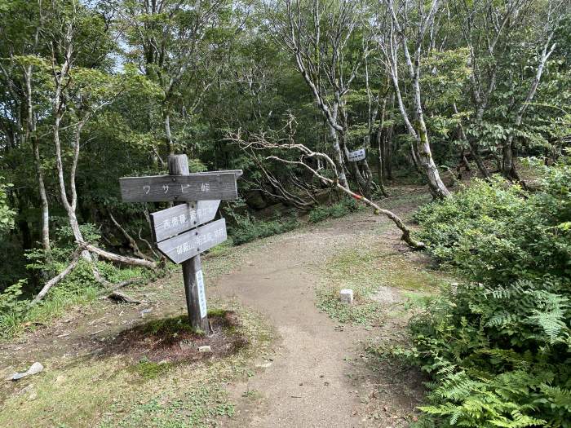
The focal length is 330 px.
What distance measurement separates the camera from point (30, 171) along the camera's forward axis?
1105 centimetres

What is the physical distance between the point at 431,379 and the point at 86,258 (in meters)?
8.32

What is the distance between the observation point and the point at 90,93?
28.6 ft

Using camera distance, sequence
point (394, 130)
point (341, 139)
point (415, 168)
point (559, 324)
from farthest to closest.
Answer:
point (394, 130), point (415, 168), point (341, 139), point (559, 324)

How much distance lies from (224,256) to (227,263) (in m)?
1.23

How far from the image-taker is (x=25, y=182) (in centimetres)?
1134

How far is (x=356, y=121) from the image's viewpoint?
20719mm

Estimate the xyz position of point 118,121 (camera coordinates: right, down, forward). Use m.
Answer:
(-5.47, -3.05, 10.76)

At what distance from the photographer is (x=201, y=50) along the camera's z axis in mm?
13641

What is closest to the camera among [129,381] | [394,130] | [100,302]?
[129,381]

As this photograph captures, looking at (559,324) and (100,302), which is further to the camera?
(100,302)

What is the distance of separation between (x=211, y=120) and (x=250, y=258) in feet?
36.1

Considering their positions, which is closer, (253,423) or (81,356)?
(253,423)

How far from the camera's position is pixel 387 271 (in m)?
6.35

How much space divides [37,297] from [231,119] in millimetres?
12459

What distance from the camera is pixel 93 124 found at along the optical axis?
10328mm

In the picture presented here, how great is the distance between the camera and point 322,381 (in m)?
3.31

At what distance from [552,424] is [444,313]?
1.24 metres

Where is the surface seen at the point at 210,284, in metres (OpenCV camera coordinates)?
(-1.54, 1.43, 6.70)

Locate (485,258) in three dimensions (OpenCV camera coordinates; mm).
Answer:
(2042, 449, 3346)

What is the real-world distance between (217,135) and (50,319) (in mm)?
13818

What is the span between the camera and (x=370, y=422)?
2.73 metres

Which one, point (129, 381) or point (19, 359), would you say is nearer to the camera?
point (129, 381)
